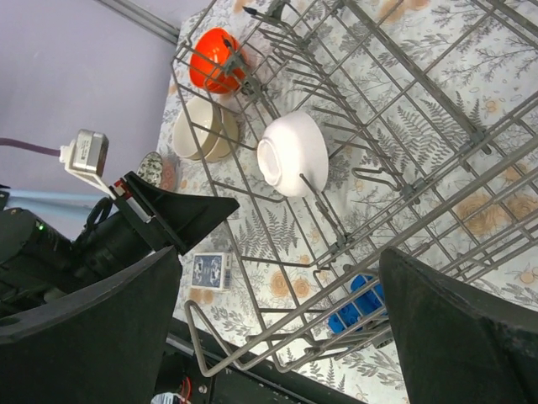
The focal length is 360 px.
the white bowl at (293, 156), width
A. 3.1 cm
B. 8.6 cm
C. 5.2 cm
B
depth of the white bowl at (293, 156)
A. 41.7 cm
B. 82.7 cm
A
